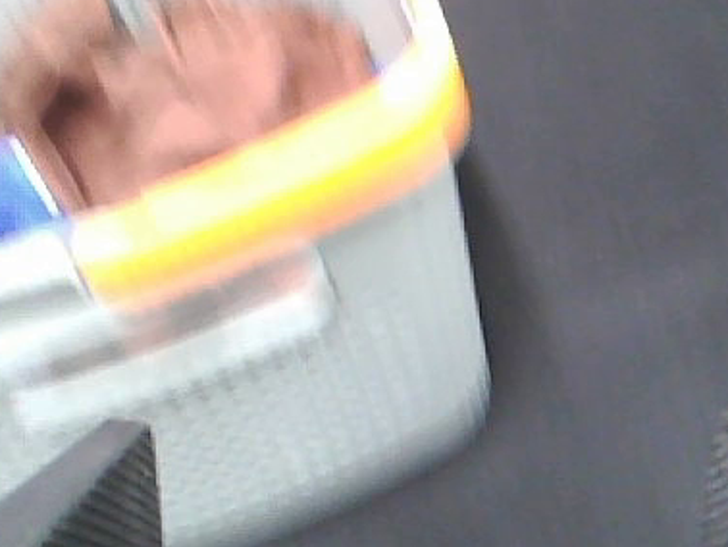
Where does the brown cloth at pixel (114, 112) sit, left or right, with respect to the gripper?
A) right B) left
B
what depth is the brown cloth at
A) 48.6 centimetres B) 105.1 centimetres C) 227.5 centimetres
A
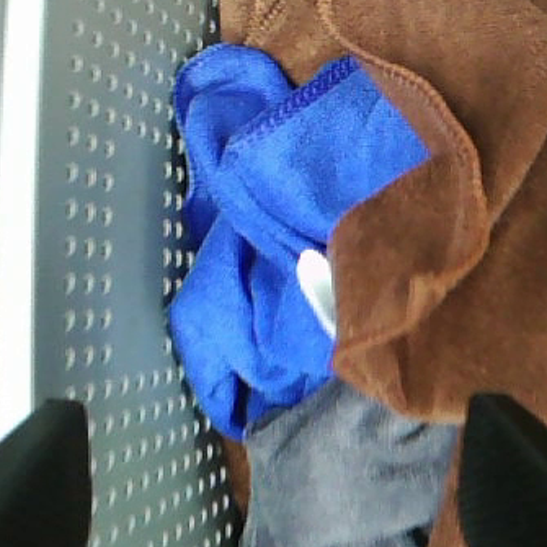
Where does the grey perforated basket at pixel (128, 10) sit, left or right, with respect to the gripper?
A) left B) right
A
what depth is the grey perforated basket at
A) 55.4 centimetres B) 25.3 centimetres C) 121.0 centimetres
B
